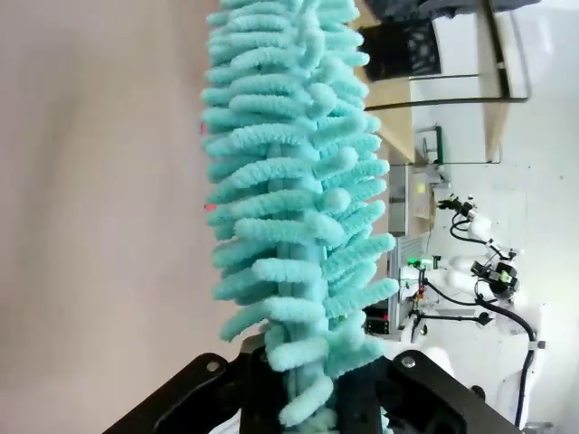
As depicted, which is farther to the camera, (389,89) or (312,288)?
(389,89)

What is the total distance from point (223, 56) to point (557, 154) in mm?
4038

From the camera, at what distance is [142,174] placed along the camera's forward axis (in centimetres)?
32.0

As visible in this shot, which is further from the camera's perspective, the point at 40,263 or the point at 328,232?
the point at 40,263

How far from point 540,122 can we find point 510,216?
1182mm

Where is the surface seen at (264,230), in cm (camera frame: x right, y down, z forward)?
(-1.0, -0.1, 10.2)

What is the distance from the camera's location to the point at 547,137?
2797 millimetres

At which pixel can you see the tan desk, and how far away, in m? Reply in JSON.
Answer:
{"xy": [99, 199], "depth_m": 0.276}

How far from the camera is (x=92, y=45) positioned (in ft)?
0.80

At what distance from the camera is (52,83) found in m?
0.22

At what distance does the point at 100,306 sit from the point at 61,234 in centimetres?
8.1

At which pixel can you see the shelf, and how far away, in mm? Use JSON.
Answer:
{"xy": [495, 74], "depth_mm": 281}

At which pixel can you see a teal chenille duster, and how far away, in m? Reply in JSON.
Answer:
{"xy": [295, 181], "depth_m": 0.108}

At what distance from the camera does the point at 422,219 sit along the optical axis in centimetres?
244.9

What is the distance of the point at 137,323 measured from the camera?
0.31m

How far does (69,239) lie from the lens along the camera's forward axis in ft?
0.81

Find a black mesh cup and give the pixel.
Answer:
[403, 50]

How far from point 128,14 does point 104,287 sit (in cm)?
29.7

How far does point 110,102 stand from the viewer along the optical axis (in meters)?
0.28

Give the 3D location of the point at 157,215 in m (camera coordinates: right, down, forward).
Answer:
(-0.154, -0.020, 0.341)

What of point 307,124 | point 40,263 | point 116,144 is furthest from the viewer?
point 116,144
